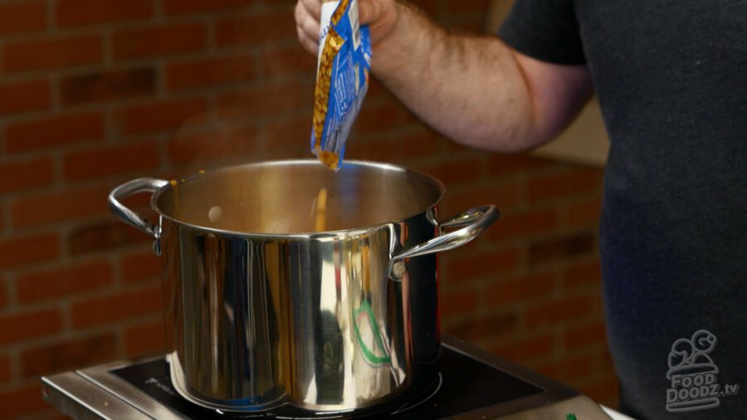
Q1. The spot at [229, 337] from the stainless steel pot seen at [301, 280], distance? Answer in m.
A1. 0.09 m

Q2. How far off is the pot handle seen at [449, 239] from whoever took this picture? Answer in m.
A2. 1.41 m

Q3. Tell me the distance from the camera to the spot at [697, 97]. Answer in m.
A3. 1.65 m

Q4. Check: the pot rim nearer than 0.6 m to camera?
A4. no

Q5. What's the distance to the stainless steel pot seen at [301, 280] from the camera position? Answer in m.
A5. 1.39 m

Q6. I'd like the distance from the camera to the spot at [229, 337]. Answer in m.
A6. 1.42 m

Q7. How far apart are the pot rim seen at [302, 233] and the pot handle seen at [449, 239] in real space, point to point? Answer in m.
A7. 0.13 m

